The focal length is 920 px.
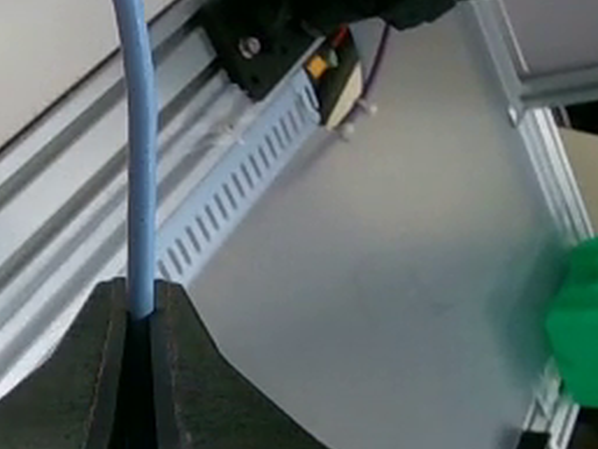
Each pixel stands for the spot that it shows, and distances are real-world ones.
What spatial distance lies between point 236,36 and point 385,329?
260mm

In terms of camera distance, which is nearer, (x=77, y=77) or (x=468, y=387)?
(x=77, y=77)

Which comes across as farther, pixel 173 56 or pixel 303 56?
pixel 303 56

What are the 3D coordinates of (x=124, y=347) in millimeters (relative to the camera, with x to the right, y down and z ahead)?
(-23, 16, 117)

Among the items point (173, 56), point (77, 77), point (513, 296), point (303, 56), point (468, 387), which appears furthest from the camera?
point (513, 296)

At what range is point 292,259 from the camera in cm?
61.0

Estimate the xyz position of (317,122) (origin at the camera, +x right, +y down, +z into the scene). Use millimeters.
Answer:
(11, -71, 645)

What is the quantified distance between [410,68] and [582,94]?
0.239m

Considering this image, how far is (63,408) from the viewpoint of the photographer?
8.8 cm

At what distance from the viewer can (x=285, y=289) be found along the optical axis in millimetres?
601

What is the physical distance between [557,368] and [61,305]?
25.02 inches

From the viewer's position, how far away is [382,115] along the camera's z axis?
72.3cm

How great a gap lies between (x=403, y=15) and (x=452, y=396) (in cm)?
35.2

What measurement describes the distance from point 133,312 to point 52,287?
33.2 cm

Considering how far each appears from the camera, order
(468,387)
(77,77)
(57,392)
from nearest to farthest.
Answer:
(57,392) → (77,77) → (468,387)

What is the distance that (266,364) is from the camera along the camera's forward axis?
0.581m

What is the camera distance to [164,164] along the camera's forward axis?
0.513 meters

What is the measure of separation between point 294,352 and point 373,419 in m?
0.106

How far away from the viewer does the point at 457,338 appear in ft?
2.596

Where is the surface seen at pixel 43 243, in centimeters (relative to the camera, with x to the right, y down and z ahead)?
(-12.6, 0.9, 43.8)

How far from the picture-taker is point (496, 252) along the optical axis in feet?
2.852

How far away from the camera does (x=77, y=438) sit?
8.1 centimetres
